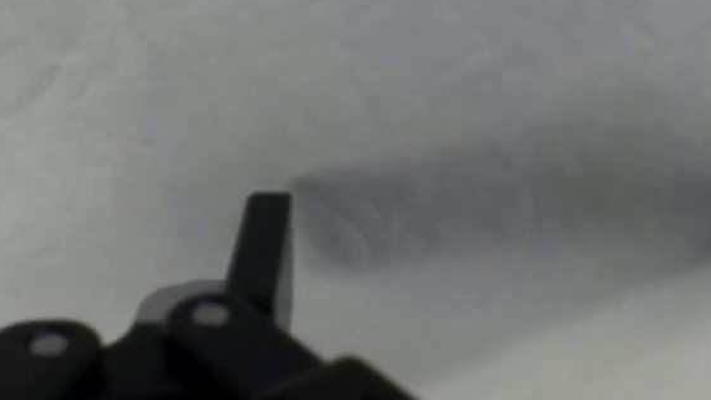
Q1. Camera-to-point x=249, y=28 range in cm? Roughly is fine.
A1. roughly 15 centimetres

Q2. What is the depth value of point x=564, y=151 in cm? Roughly is fine.
A2. roughly 16 centimetres

Q3. Tell me how far into the scene point x=6, y=32 sits, measured from the camera. [cm] Roughly is fine.
A3. roughly 15 centimetres

Q4. Could you check which is nearer to the camera, point x=492, y=295 or point x=696, y=6?
A4. point x=696, y=6

Q5. How far into the scene is point x=42, y=210, counting from the camera in cm? Roughly is fine.
A5. roughly 17 centimetres

Q6. how far between point x=450, y=356 and point x=696, y=6
[cm] Roughly is fine.
A6. roughly 9 centimetres

Q7. How far back from the lens is point x=450, y=356 in cm? Roughly is fine.
A7. roughly 19 centimetres

